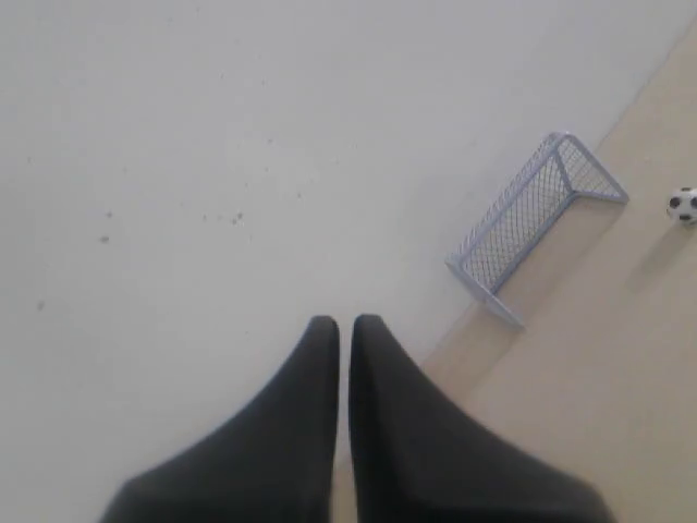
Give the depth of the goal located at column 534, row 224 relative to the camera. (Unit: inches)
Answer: Approximately 27.7in.
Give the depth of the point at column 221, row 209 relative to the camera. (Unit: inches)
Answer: Approximately 23.4in.
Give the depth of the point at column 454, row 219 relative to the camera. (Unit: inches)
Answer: Approximately 27.1in.
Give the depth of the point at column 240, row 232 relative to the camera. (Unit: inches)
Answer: Approximately 23.8in.
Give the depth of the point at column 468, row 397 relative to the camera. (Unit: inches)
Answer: Approximately 24.0in.
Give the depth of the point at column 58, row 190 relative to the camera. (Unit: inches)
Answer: Approximately 21.2in.
